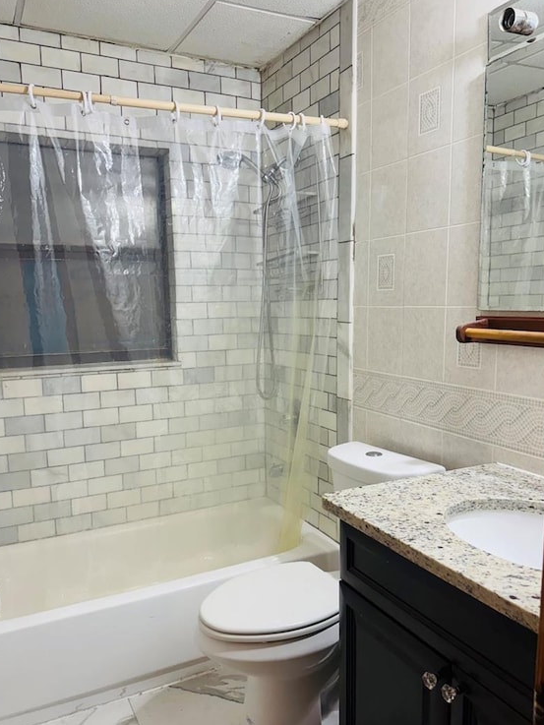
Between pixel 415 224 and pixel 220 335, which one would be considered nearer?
pixel 415 224

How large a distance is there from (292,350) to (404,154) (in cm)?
87

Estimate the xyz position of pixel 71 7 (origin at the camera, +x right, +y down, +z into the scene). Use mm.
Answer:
(-743, -1315, 2187)

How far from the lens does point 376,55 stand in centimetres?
207

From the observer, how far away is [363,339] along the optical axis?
2.21m

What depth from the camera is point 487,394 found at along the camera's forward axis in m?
1.65

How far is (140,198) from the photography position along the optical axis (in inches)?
86.2

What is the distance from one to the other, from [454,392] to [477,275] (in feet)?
1.17

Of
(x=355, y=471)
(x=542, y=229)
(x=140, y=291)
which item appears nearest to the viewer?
(x=542, y=229)

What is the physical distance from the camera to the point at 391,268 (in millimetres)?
2038

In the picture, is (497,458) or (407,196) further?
(407,196)

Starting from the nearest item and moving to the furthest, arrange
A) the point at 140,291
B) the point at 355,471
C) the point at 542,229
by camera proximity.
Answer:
the point at 542,229 < the point at 355,471 < the point at 140,291

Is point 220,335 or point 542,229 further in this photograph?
point 220,335

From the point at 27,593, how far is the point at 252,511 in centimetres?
96

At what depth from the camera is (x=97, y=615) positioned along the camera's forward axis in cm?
190

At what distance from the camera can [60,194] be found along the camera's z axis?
2101mm

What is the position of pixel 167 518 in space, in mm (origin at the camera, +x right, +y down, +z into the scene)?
(-458, 688, 2526)

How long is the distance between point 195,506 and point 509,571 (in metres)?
1.70

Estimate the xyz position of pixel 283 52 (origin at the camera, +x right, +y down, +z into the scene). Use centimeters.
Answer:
(5, -138, 260)

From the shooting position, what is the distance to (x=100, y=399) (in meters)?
2.46

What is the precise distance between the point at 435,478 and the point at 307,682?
769 mm

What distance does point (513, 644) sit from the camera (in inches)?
35.6

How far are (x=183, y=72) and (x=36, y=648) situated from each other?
239cm
